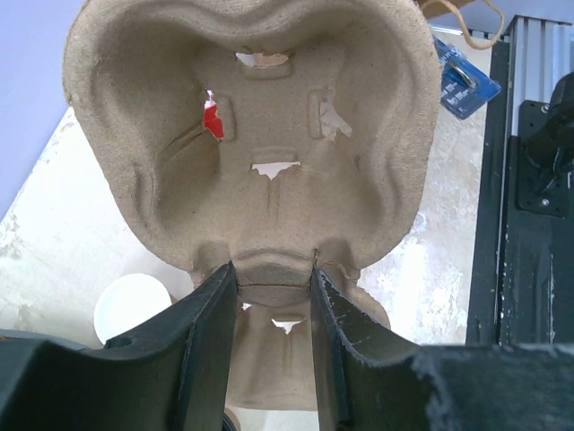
The z-distance from the camera to point (270,386) is 6.2 in.
Point (280,254) has a depth from the camera of 5.1 in.
The distance from the camera to point (169,135) is 4.6 in.
As the crow flies, point (280,384) to point (169,135) is 4.6 in.
Of point (329,116) and point (210,376), the one in front from the camera's view is point (210,376).
